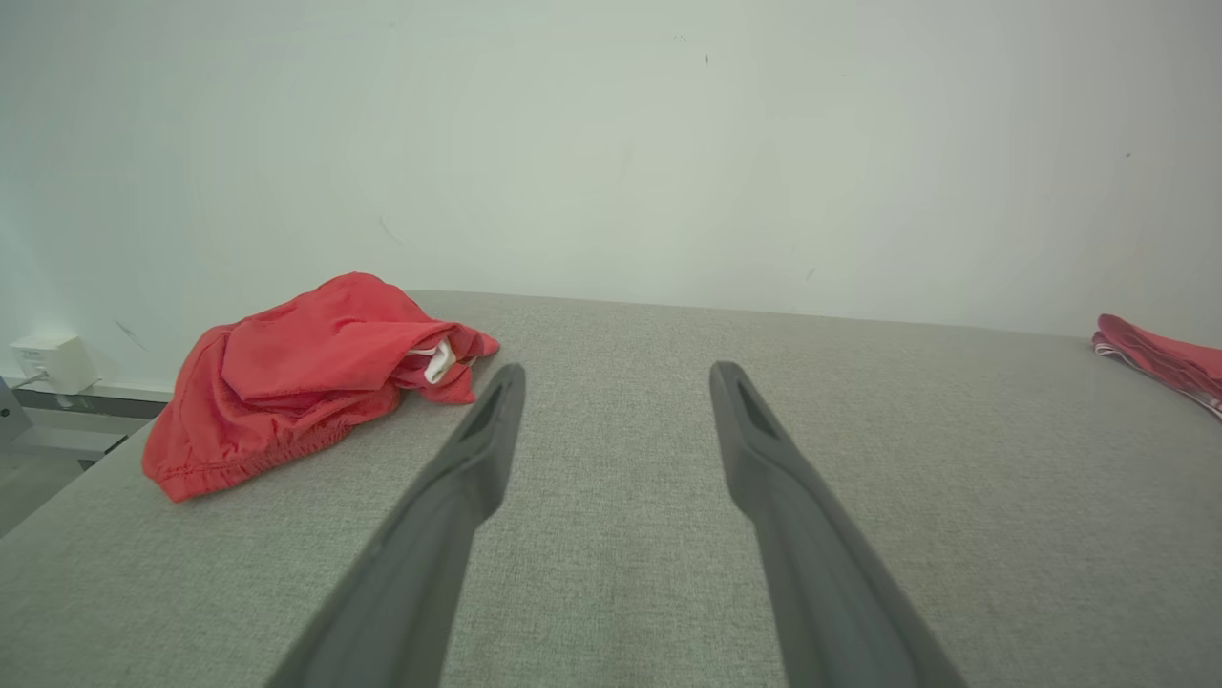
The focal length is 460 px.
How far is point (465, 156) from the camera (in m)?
0.58
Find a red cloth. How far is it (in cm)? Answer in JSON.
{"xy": [294, 374], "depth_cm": 26.1}
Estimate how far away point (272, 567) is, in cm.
21.0
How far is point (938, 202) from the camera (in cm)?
59.0
